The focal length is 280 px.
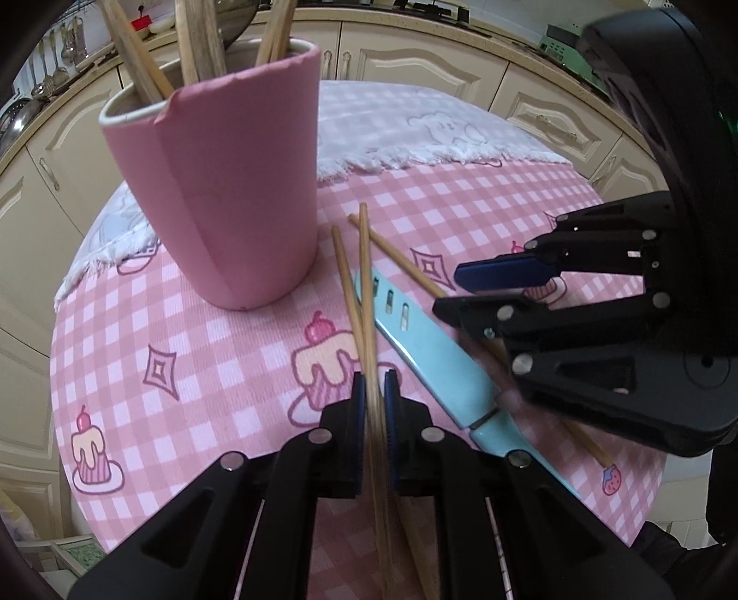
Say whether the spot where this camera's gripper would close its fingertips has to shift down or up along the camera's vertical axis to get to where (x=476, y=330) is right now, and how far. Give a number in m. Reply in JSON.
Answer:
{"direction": "up", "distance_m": 0.025}

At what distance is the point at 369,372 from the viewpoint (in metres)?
0.129

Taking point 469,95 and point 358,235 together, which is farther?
point 469,95

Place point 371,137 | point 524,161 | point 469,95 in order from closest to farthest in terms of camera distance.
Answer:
point 371,137
point 524,161
point 469,95

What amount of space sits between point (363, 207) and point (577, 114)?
2.603ft

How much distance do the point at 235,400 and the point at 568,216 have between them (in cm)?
18.7

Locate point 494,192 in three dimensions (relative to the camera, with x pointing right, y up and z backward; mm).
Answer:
(102, 97, -207)

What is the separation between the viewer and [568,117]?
50.0 cm

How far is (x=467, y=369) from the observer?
132mm

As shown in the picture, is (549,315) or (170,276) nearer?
(549,315)

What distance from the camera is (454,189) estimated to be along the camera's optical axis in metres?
0.198

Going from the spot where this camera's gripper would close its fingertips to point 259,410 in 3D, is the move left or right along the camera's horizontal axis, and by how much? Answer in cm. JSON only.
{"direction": "left", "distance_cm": 5.1}

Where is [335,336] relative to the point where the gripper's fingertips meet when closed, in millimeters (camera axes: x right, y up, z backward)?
(-17, 21, -6)

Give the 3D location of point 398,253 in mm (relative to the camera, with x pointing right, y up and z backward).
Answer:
(15, 32, -158)

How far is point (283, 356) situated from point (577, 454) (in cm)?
18.0

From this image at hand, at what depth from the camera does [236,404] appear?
115 millimetres

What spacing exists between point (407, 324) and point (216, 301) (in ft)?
0.318

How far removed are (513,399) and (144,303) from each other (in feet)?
0.707

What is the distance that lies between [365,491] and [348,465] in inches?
2.00

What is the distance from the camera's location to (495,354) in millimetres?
142

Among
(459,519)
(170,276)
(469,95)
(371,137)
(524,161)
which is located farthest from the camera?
(469,95)

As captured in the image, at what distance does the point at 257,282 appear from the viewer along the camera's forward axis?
11.9cm

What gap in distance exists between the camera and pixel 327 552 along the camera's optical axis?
0.091m

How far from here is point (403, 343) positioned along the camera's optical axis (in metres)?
0.135

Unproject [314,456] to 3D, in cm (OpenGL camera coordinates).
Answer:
(-1.6, -4.1, -7.2)

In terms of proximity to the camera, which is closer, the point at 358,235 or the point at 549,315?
the point at 549,315

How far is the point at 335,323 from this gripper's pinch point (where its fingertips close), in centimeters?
3.4
